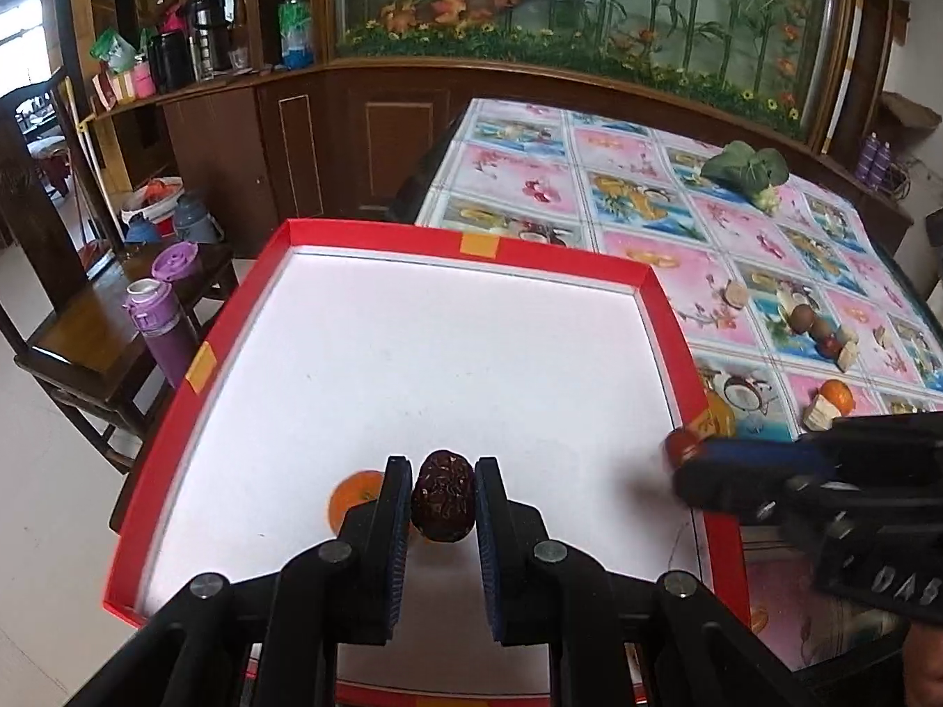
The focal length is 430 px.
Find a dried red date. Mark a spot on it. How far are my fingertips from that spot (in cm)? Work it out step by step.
Where the fingertips would meet: pixel (441, 470), depth ~ 13.1 cm
Dried red date: pixel (444, 494), depth ~ 11.3 cm
Forward = object depth - fingertip depth = 11.3 - 13.1 = -1.8 cm
Right of the fingertips ~ 0.1 cm
Down from the fingertips ~ 0.2 cm
Straight-line distance = sqrt(forward**2 + right**2 + down**2) = sqrt((-1.8)**2 + 0.1**2 + 0.2**2) = 1.8 cm
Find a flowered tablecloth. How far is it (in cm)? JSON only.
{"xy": [627, 155], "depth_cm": 51.5}
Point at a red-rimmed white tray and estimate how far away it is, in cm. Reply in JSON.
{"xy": [653, 297], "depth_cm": 26.6}
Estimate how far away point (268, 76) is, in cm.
108.0
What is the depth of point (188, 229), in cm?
130.6
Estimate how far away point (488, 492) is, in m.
0.10
